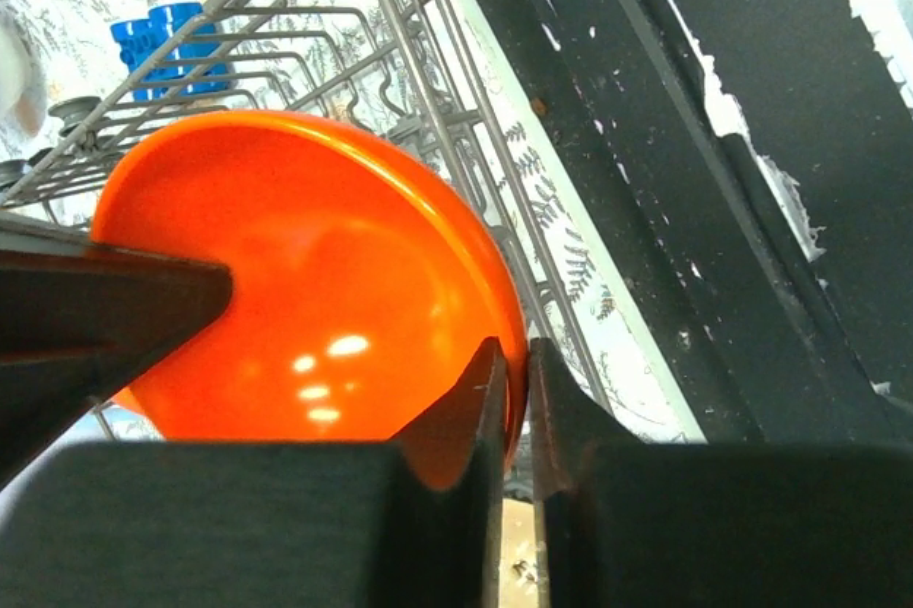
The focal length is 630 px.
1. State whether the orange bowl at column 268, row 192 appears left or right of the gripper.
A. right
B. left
B. left
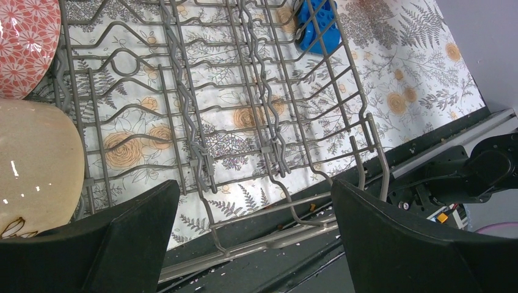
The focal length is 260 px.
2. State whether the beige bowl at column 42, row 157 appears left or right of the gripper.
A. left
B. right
A. left
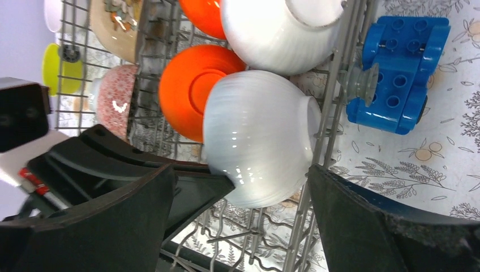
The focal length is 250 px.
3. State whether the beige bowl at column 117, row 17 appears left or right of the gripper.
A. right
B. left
B. left
